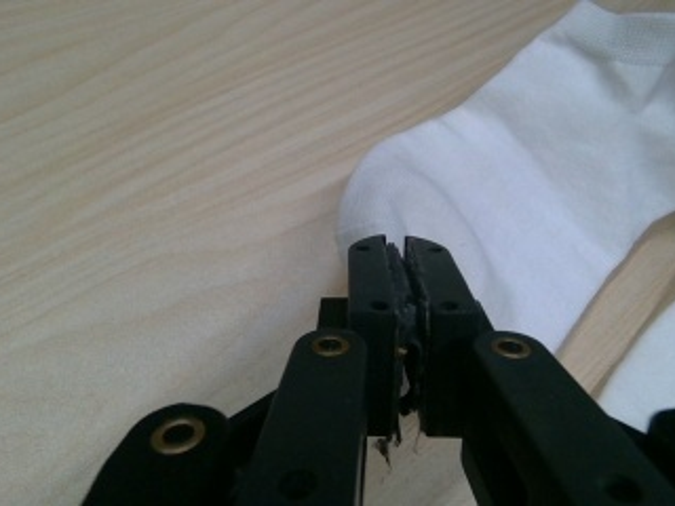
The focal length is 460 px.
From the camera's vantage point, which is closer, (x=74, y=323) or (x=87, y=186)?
(x=74, y=323)

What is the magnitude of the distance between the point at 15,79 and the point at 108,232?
8.2 cm

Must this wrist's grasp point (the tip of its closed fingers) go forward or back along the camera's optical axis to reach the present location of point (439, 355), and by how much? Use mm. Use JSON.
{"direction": "back", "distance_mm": 37}

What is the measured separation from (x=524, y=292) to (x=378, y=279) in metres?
0.076

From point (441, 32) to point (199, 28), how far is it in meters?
0.116

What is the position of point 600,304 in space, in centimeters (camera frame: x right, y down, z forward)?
(9.1, 1.8, 15.4)

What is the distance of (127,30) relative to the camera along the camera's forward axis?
0.653 feet

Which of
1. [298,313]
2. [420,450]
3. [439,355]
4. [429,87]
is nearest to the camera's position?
[439,355]

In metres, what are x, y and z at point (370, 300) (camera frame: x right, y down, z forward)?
(0.006, 0.008, 0.080)

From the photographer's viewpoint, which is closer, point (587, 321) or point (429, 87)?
point (587, 321)

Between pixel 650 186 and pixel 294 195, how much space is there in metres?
0.132

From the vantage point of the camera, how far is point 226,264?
0.485 ft

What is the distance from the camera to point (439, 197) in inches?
5.65

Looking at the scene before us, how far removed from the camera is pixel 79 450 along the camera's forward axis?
4.61 inches

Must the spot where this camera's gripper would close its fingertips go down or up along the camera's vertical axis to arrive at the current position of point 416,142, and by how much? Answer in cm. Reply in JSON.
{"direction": "up", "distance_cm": 4.6}

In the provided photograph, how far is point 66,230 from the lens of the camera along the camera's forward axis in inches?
5.81

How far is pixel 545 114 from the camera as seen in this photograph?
16.7cm

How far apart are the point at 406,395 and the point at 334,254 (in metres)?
0.075

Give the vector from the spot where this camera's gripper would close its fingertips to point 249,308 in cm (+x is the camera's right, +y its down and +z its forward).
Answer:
(-4.1, 1.0, 2.8)

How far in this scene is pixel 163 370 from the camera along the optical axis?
129mm

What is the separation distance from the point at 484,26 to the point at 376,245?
0.192 meters

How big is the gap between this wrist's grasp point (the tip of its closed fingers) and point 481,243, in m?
0.045

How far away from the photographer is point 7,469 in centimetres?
11.4

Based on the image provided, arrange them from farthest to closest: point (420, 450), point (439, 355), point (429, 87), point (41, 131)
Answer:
point (429, 87)
point (41, 131)
point (420, 450)
point (439, 355)

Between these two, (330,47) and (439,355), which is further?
(330,47)

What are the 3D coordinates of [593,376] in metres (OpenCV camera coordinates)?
(0.081, 0.039, 0.141)

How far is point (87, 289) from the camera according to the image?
0.139 meters
